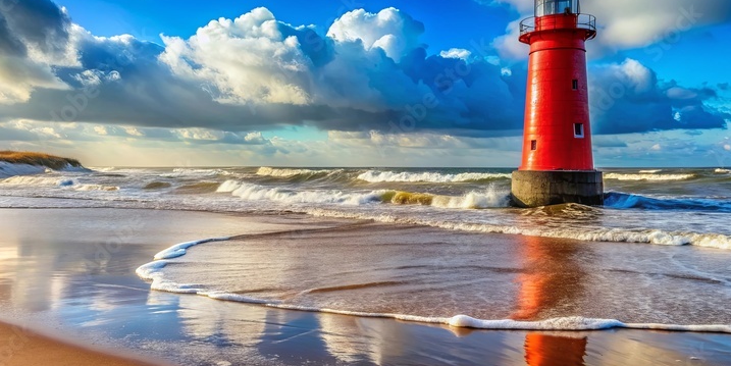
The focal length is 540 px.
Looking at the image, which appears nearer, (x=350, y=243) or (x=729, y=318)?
(x=729, y=318)

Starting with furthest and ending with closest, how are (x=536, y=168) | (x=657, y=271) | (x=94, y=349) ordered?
(x=536, y=168) → (x=657, y=271) → (x=94, y=349)

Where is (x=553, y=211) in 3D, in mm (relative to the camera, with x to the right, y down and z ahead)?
(5619, 858, 16107)

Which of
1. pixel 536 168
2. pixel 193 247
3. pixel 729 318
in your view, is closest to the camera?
pixel 729 318

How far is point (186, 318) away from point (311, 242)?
5737mm

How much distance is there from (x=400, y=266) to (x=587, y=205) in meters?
10.6

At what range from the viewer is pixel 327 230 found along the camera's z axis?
42.5ft

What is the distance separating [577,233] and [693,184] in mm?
24346

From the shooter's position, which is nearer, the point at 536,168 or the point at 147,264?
the point at 147,264

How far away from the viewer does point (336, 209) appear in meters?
18.8

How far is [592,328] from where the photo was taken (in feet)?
16.6

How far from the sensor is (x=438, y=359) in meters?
4.11

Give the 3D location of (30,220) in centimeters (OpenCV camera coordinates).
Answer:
(-905, 102, 1442)

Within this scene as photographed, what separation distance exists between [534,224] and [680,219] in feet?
14.2

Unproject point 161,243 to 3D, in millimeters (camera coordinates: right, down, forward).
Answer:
(-4014, 1185, 10539)

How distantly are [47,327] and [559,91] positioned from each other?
49.2ft

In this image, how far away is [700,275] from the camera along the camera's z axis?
299 inches

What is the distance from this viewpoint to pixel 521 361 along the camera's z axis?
13.6ft

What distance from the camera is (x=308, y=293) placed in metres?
6.35

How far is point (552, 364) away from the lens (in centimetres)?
408

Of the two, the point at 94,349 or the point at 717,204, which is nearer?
the point at 94,349

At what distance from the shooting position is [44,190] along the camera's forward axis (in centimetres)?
3011

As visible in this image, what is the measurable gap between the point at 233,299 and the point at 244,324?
1.08 m
